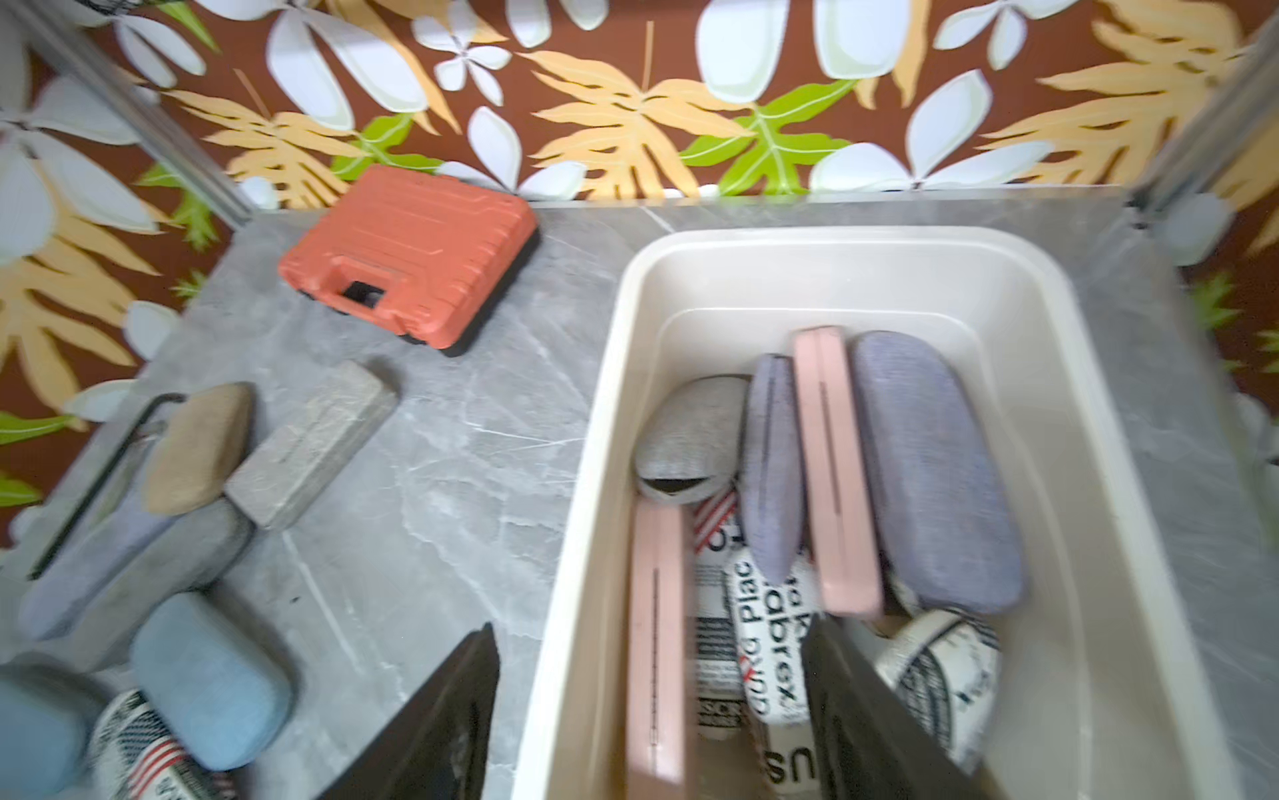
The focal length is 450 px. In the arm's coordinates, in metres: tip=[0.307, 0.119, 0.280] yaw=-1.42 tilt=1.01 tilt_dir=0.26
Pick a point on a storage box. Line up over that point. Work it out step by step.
Storage box: pixel (1108, 726)
Going straight down, the gripper lands at: (691, 673)
Error right in the picture ≈ 0.155 m
Error up in the picture ≈ -0.016 m
Picture right, in the arm's axes = (cos(yaw), sin(yaw)) = (cos(-1.42), sin(-1.42)) = (0.150, -0.989)
Picture up, in the arm's axes = (-sin(yaw), cos(yaw)) = (0.989, 0.150)
Move = error right · picture right + error up · picture up = 0.155 · (0.150, -0.989) + (-0.016) · (0.989, 0.150) = (0.007, -0.156) m
Target = tip + move = (0.307, 0.119) + (0.007, -0.156) = (0.314, -0.037) m
Length of the move = √(0.007² + (-0.156)²) = 0.156 m
Already lined up (within 0.02 m)? 0.156 ≥ 0.02, so no
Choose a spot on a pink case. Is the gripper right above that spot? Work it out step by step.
Pink case: pixel (841, 526)
Going straight down, the gripper lands at: (691, 673)
Error right in the picture ≈ 0.085 m
Error up in the picture ≈ 0.064 m
Picture right, in the arm's axes = (cos(yaw), sin(yaw)) = (cos(-1.42), sin(-1.42)) = (0.150, -0.989)
Picture up, in the arm's axes = (-sin(yaw), cos(yaw)) = (0.989, 0.150)
Move = error right · picture right + error up · picture up = 0.085 · (0.150, -0.989) + 0.064 · (0.989, 0.150) = (0.076, -0.074) m
Target = tip + move = (0.307, 0.119) + (0.076, -0.074) = (0.383, 0.045) m
Length of the move = √(0.076² + (-0.074)²) = 0.106 m
Lined up (within 0.02 m)? 0.106 ≥ 0.02, so no
